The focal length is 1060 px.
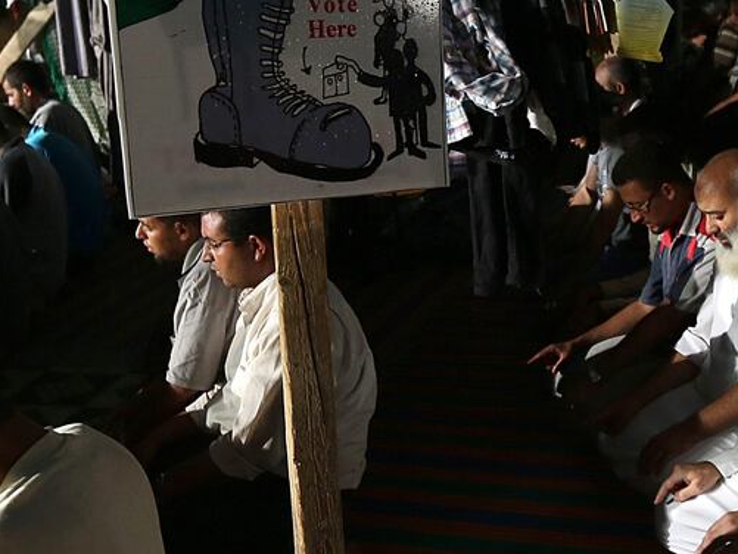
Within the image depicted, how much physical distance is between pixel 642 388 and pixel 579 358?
561 mm

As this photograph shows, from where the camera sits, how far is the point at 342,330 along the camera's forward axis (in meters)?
3.16

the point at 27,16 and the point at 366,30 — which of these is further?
the point at 27,16

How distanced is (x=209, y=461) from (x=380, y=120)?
138cm

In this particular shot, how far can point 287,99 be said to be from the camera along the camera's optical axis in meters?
2.21

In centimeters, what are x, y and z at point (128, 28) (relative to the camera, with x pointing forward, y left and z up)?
(204, 46, 48)

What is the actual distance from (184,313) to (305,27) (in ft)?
5.34

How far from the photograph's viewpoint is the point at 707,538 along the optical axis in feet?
9.92

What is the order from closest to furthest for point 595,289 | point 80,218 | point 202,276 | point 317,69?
point 317,69
point 202,276
point 595,289
point 80,218

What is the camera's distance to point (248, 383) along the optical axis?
3.13 m

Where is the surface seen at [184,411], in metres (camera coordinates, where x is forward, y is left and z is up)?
(3.62, 0.63, -0.46)

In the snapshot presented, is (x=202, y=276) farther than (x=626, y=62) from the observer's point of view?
No

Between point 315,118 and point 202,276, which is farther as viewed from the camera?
point 202,276

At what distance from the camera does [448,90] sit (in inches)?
149

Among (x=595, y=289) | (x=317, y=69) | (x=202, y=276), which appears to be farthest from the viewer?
(x=595, y=289)

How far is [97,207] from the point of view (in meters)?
7.01

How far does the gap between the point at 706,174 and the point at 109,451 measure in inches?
103

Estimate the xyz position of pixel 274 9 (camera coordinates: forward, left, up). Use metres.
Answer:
(2.18, 0.19, 0.55)

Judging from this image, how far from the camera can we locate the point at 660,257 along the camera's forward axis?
4332 millimetres

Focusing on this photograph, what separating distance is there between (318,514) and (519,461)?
1754 mm

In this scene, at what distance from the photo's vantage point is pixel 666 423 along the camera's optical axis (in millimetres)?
3878

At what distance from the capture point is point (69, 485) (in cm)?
183

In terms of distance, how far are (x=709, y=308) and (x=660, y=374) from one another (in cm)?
33
